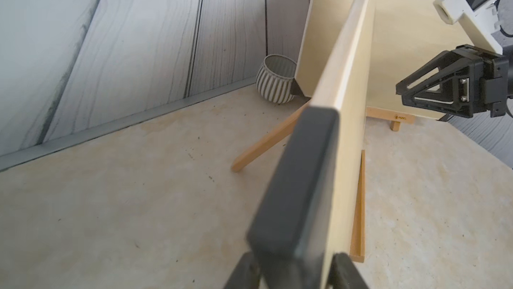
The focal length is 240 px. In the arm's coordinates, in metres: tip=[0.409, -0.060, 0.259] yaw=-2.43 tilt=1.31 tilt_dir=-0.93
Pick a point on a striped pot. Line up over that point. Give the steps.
Striped pot: at (274, 83)
Where the gripper would land: (288, 258)
Error right in the picture ~ 0.021 m (measured in the arm's xy plane; from this camera angle, the point appears left of the landing spot)
Error up in the picture ~ 0.382 m
Picture right, in the arm's axes = (cos(yaw), sin(yaw)) = (cos(-2.43), sin(-2.43)) = (-0.757, -0.653)
Picture up, in the arm's axes = (-sin(yaw), cos(yaw)) = (0.653, -0.757)
Move = error right * picture right + error up * picture up = 0.021 * (-0.757, -0.653) + 0.382 * (0.653, -0.757) = (0.234, -0.303) m
Target = tip + move = (0.409, -0.060) + (0.234, -0.303) = (0.643, -0.363) m
Length of the move = sqrt(0.234**2 + (-0.303)**2) = 0.383 m
Lined up before the move (within 0.02 m)? 0.383 >= 0.02, so no
